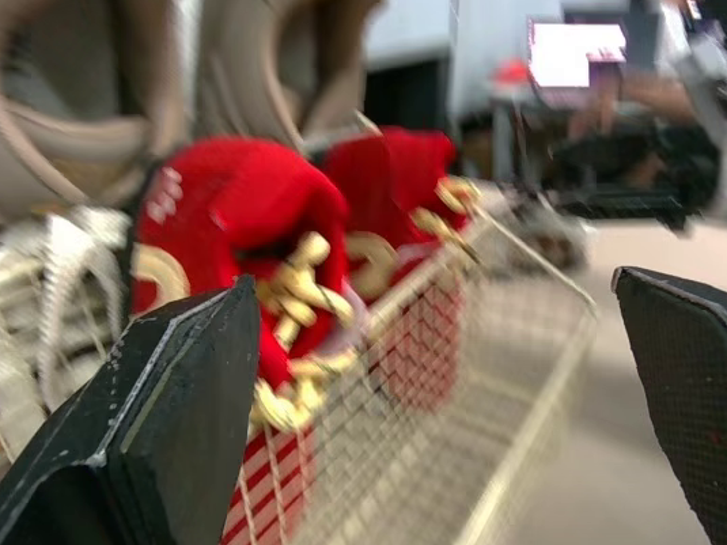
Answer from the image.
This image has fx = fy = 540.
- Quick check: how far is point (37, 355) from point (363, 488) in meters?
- around 0.186 m
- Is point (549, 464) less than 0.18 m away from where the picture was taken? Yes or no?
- no
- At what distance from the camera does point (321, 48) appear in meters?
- around 0.269 m
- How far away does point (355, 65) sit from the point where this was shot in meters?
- around 0.273 m
